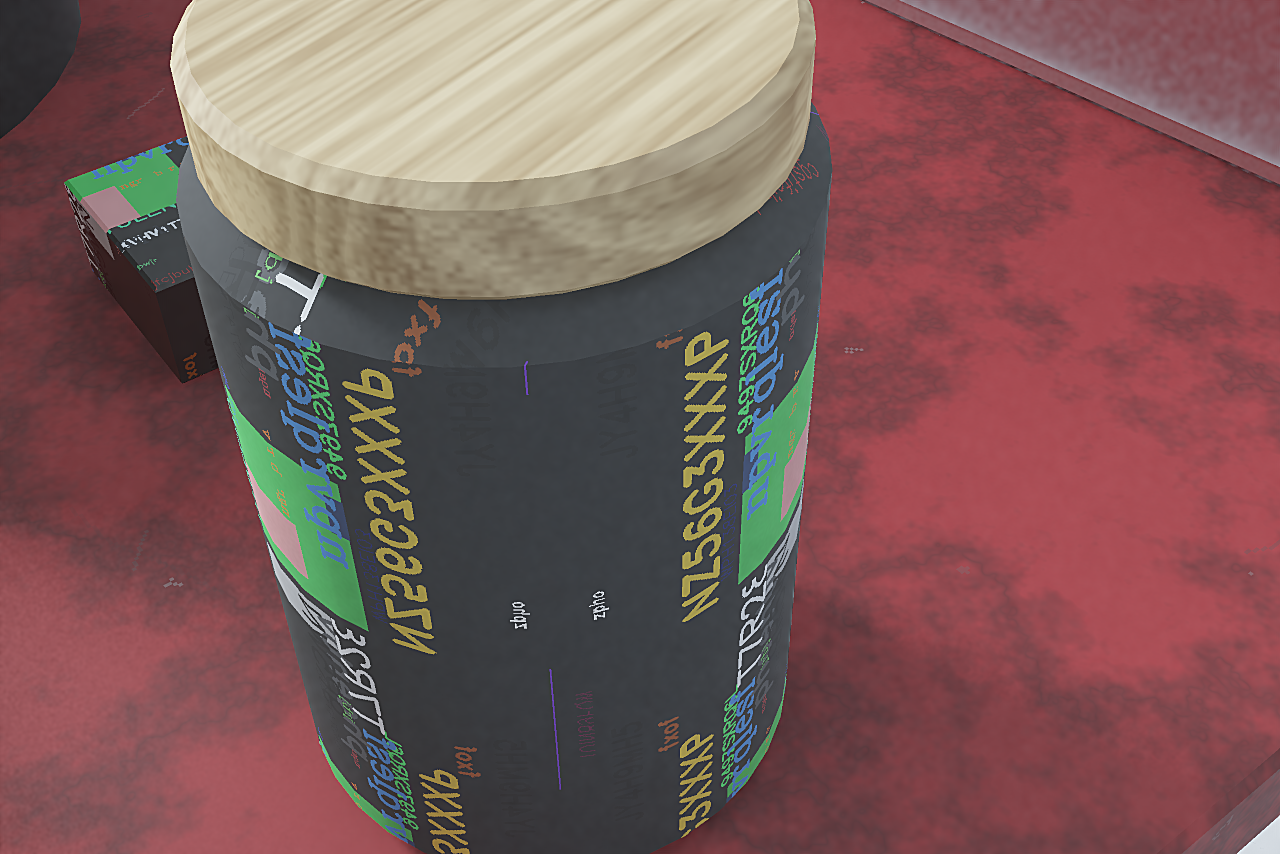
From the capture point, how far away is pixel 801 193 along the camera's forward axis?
0.594ft

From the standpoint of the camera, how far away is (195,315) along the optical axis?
0.317 metres

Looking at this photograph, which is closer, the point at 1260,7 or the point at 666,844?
the point at 666,844

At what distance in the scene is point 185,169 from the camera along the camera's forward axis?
0.618 feet

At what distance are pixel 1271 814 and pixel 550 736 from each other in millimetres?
143

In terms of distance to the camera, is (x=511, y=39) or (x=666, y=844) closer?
(x=511, y=39)

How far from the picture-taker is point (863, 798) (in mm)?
251

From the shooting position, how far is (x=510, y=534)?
182 mm

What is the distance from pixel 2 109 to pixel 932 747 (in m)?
0.283

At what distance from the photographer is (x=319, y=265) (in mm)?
163

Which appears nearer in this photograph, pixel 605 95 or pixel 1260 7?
pixel 605 95

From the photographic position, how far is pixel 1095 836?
0.807 feet

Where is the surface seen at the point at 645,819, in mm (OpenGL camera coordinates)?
(1, -59, -231)

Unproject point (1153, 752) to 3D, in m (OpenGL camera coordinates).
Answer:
(0.086, -0.054, -0.257)

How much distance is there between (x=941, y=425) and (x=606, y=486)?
5.92 inches

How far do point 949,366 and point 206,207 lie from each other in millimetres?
188

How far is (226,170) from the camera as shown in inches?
6.45
